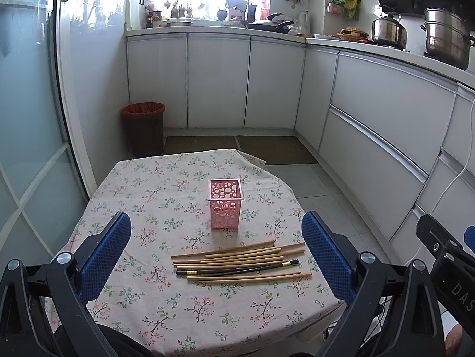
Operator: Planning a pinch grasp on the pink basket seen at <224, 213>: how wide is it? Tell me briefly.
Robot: The width across the pink basket seen at <224, 213> works out to 67 mm.
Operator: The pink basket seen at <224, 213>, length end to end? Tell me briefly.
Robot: The length of the pink basket seen at <224, 213> is about 118 mm.
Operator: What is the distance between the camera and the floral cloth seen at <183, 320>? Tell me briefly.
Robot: The z-distance from the camera to the floral cloth seen at <183, 320> is 284 mm.
